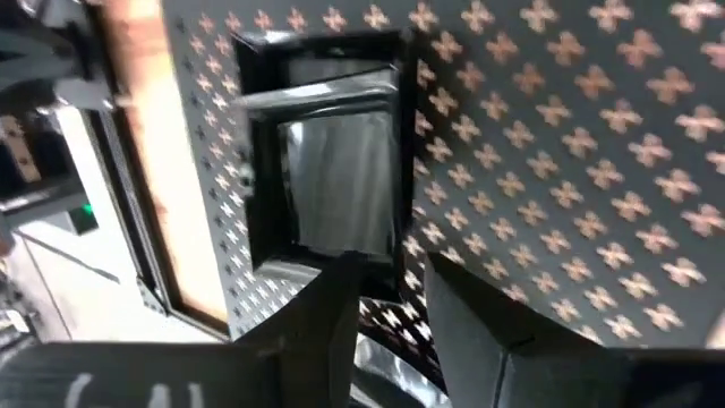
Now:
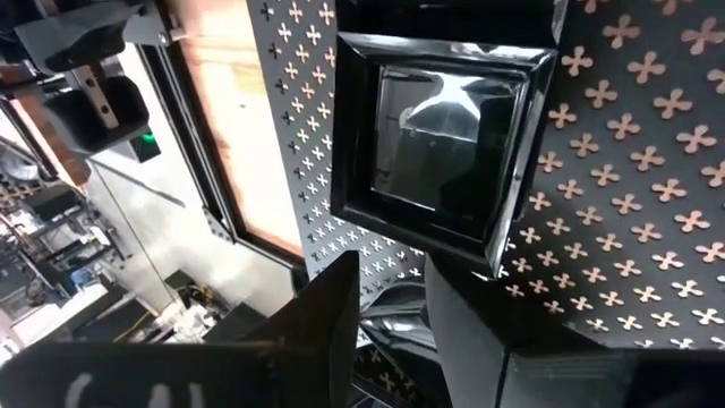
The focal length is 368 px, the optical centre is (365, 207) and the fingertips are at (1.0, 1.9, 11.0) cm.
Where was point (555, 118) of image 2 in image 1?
[433, 151]
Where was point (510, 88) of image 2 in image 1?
[380, 118]
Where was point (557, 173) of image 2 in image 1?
[444, 205]
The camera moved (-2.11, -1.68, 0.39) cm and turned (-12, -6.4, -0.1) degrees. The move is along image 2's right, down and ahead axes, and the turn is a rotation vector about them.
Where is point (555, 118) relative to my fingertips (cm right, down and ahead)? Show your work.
In image 1: (433, 151)
Lens distortion: small
With the camera's turn undone = (433, 151) rotated by (12, 6.4, 0.1) degrees = (482, 65)
Shift in x = 482 − 555 = -73 px
Pixels from centre = 482 − 365 = 117 px
Depth = (focal length × move right − pixels from centre × move ahead) / shift = (368 × (-2.11) − 117 × 0.39) / (-73) = (-776.48 − 45.63) / (-73) = -822.11 / (-73) = 11.3 cm
Right of the camera = (x − centre x) × depth / focal length = (555 − 365) × 11.3 / 368 = 5.8 cm
Down from the camera = (y − centre y) × depth / focal length = (118 − 207) × 11.3 / 368 = -2.7 cm
From the fingertips = (right, down, depth) − fingertips = (5.8, -2.7, 11.3) − (1.0, 1.9, 11.0) = (4.8, -4.6, 0.3) cm
Would the fingertips close on that exact spot? no
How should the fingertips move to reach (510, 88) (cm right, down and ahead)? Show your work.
In image 1: (380, 118)
Lens distortion: small
With the camera's turn undone = (380, 118) rotated by (12, 6.4, 0.1) degrees = (425, 29)
Shift in x = 425 − 510 = -85 px
Pixels from centre = 425 − 365 = 60 px
Depth = (focal length × move right − pixels from centre × move ahead) / shift = (368 × (-2.11) − 60 × 0.39) / (-85) = (-776.48 − 23.4) / (-85) = -799.88 / (-85) = 9.4 cm
Right of the camera = (x − centre x) × depth / focal length = (510 − 365) × 9.4 / 368 = 3.7 cm
Down from the camera = (y − centre y) × depth / focal length = (88 − 207) × 9.4 / 368 = -3.0 cm
From the fingertips = (right, down, depth) − fingertips = (3.7, -3.0, 9.4) − (1.0, 1.9, 11.0) = (2.7, -4.9, -1.6) cm
Would the fingertips close on that exact spot? no
